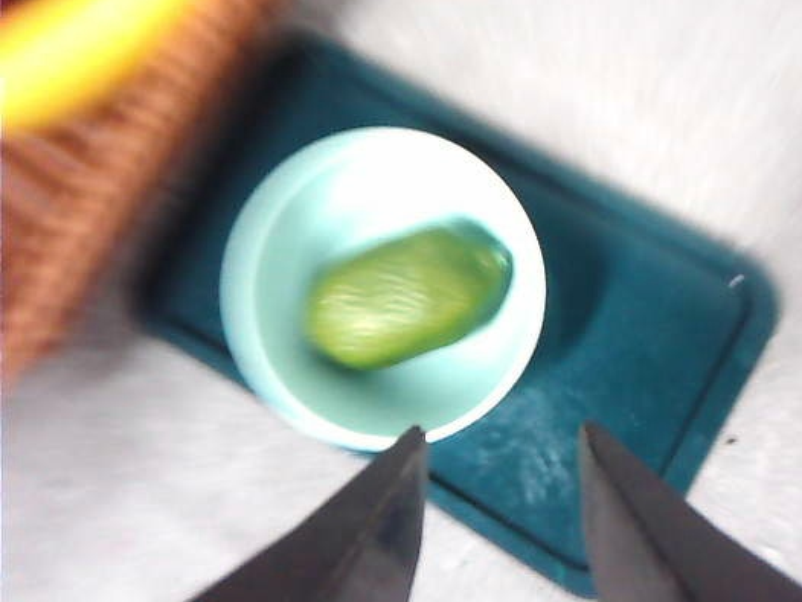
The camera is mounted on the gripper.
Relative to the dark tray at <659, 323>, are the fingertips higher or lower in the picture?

Lower

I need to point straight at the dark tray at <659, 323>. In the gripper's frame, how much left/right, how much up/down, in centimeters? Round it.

Right by 7 cm, then down by 5 cm

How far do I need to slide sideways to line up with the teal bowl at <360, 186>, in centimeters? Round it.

Left by 6 cm

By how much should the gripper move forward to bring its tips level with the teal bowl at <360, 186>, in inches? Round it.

Approximately 7 in

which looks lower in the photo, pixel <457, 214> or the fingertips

The fingertips

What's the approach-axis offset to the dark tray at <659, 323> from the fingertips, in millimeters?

Approximately 170 mm

